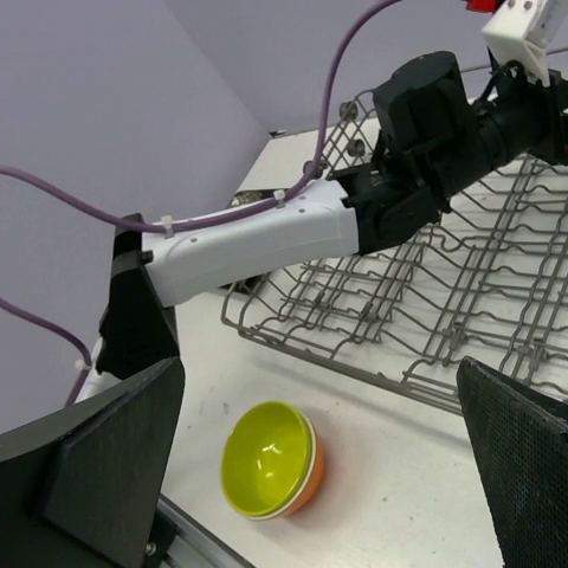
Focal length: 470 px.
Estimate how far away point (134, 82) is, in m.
0.857
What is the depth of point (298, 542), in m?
0.467
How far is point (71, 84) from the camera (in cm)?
78.0
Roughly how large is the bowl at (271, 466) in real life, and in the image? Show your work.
Real size ≈ 11.4 cm
Edge pixels: (272, 401), (272, 517)
Size in the image = 517 - 401 = 116 px
